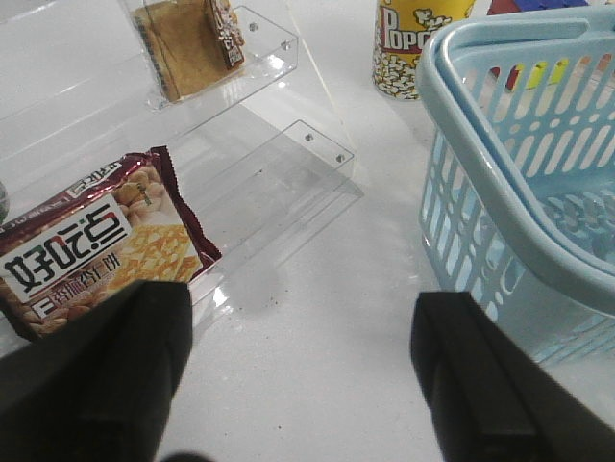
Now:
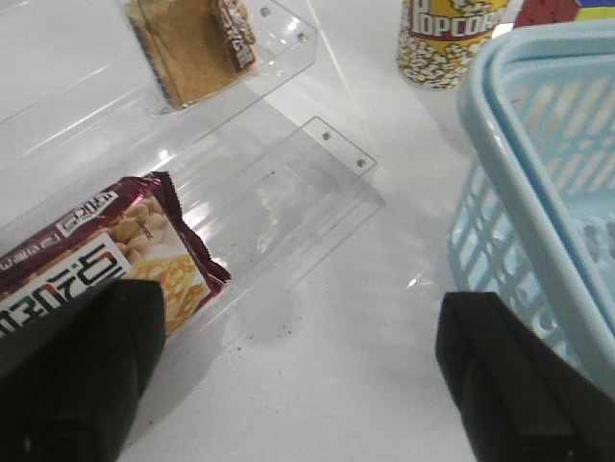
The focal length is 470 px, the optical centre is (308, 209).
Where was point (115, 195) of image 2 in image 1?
[119, 165]
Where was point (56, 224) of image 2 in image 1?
[66, 191]
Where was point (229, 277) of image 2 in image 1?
[220, 256]
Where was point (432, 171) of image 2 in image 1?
[406, 167]
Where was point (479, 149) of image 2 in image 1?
[430, 109]
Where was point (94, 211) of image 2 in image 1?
[100, 178]
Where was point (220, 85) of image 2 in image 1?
[213, 81]
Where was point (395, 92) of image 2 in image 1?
[371, 103]
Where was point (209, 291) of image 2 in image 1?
[201, 265]
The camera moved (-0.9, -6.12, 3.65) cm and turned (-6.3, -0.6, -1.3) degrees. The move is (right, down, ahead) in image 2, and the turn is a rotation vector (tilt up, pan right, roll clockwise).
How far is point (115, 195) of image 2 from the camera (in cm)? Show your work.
Match in image 1: (119, 165)
Lens distortion: small
With the camera's turn undone = (119, 165) rotated by (6.3, 0.6, 1.3) degrees = (123, 108)
Disparity in y = 108 - 195 = -87 px
Pixels from centre = 108 - 209 = -101 px
Depth = (focal length * move down - pixels from centre * move ahead) / disparity = (470 * (-6.12) - (-101) * 3.65) / (-87) = (-2876.4 - (-368.65)) / (-87) = -2507.75 / (-87) = 28.8 cm
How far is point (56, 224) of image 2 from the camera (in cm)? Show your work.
Match in image 1: (66, 191)
Lens distortion: small
With the camera's turn undone = (66, 191) rotated by (6.3, 0.6, 1.3) degrees = (71, 134)
Disparity in y = 134 - 224 = -90 px
Pixels from centre = 134 - 209 = -75 px
Depth = (focal length * move down - pixels from centre * move ahead) / disparity = (470 * (-6.12) - (-75) * 3.65) / (-90) = (-2876.4 - (-273.75)) / (-90) = -2602.65 / (-90) = 28.9 cm
